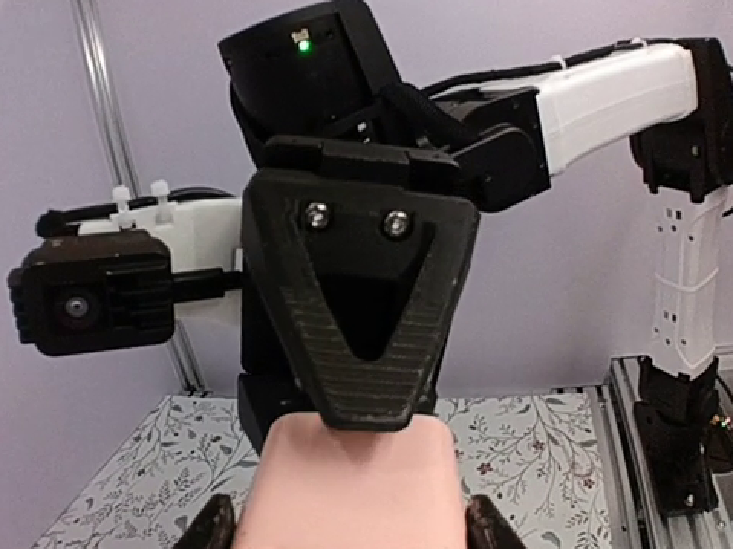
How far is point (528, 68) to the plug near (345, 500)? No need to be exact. Close to 12 in.
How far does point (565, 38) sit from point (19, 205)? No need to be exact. 30 in
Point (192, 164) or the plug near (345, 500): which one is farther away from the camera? Point (192, 164) is further.
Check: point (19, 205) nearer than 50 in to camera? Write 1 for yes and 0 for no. 1
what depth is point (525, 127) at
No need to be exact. It's about 10 in away.
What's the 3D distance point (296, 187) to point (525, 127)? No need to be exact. Close to 7 in.
